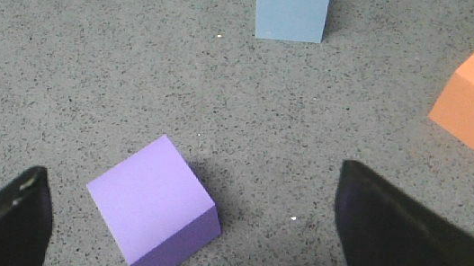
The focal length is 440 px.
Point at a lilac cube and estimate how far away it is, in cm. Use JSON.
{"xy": [158, 212], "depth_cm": 27.1}
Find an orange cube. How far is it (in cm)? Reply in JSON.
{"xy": [459, 108], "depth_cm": 32.0}
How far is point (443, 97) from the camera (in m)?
0.33
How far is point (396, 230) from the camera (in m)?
0.08
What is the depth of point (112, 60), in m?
0.42
